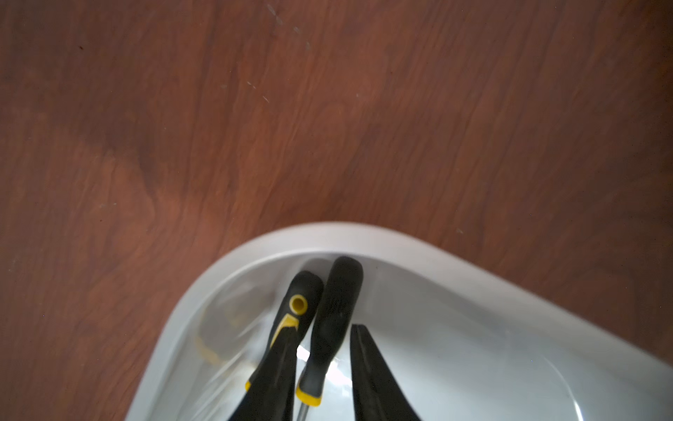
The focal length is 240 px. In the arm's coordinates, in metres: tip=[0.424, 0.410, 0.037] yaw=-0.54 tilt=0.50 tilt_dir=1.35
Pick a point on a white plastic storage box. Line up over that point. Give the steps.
White plastic storage box: pixel (487, 354)
Going straight down, the gripper lands at: (329, 342)
Error right in the picture ≈ 0.066 m
Error up in the picture ≈ -0.009 m
Picture right, in the arm's axes = (cos(yaw), sin(yaw)) = (cos(-0.54), sin(-0.54)) = (0.858, -0.514)
Picture up, in the arm's axes = (-sin(yaw), cos(yaw)) = (0.514, 0.858)
Move = error right × picture right + error up × picture up = 0.066 × (0.858, -0.514) + (-0.009) × (0.514, 0.858) = (0.052, -0.042) m
Target = tip + move = (0.424, 0.410) + (0.052, -0.042) = (0.476, 0.368) m
Distance to move = √(0.052² + (-0.042)²) = 0.067 m
Lined up before the move (within 0.02 m)? 0.067 ≥ 0.02, so no
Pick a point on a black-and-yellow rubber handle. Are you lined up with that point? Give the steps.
Black-and-yellow rubber handle: pixel (344, 297)
Going straight down, the gripper lands at: (329, 342)
Error right in the picture ≈ 0.005 m
Error up in the picture ≈ 0.016 m
Picture right, in the arm's axes = (cos(yaw), sin(yaw)) = (cos(-0.54), sin(-0.54)) = (0.858, -0.514)
Picture up, in the arm's axes = (-sin(yaw), cos(yaw)) = (0.514, 0.858)
Move = error right × picture right + error up × picture up = 0.005 × (0.858, -0.514) + 0.016 × (0.514, 0.858) = (0.013, 0.011) m
Target = tip + move = (0.424, 0.410) + (0.013, 0.011) = (0.437, 0.421) m
Distance to move = √(0.013² + 0.011²) = 0.017 m
Lined up (within 0.02 m)? 0.017 < 0.02, so yes
